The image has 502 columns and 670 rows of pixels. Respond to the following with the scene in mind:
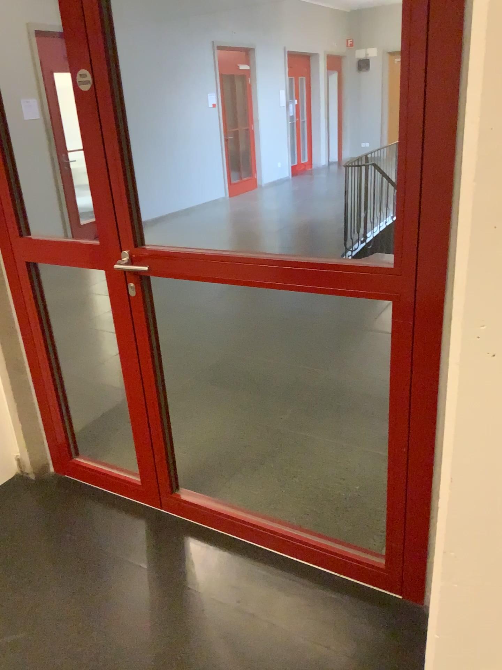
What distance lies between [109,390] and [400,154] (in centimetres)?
223

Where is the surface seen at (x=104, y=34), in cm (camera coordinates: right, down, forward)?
(-44, -88, 168)

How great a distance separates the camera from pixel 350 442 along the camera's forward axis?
264 centimetres

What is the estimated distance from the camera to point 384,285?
4.78 feet

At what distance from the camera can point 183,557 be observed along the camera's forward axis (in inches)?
79.1

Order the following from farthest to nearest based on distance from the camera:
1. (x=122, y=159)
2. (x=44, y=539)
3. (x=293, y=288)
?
(x=44, y=539), (x=122, y=159), (x=293, y=288)

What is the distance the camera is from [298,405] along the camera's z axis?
3.00m

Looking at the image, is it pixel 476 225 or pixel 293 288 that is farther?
pixel 293 288

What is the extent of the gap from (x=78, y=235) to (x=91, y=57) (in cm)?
109

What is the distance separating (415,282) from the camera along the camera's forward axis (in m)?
1.42

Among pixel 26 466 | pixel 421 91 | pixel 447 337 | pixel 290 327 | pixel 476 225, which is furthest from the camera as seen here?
pixel 290 327

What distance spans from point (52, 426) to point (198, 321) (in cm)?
192

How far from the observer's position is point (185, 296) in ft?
15.8

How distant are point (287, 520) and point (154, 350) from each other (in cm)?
84

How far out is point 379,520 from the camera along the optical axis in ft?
7.00

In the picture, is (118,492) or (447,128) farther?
(118,492)

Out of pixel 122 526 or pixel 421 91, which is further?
pixel 122 526

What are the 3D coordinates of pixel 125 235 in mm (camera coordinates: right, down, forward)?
(-417, -308, 1864)

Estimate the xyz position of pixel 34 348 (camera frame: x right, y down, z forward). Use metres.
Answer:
(-0.88, 0.08, 2.28)

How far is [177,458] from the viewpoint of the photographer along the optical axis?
263cm

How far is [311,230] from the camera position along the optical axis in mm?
4188

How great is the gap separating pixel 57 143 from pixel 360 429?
6.41ft

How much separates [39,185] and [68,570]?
143 centimetres
